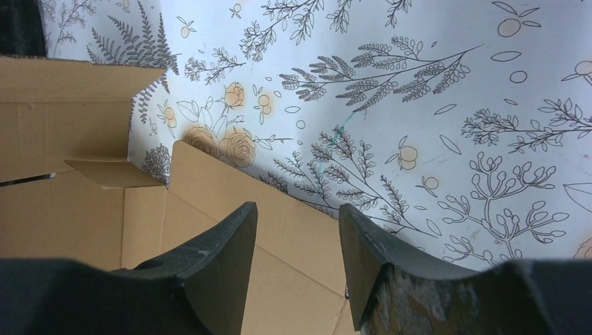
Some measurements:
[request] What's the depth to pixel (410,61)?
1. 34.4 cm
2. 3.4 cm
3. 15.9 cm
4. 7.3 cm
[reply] 3. 15.9 cm
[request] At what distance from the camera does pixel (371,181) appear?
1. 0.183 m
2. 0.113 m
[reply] 1. 0.183 m
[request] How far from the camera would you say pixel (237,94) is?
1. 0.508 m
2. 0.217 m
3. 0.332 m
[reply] 2. 0.217 m
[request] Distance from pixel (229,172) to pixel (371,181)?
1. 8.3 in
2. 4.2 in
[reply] 2. 4.2 in
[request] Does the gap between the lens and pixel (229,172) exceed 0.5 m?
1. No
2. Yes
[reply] 1. No
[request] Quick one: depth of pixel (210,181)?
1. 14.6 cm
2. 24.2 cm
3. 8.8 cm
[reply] 2. 24.2 cm
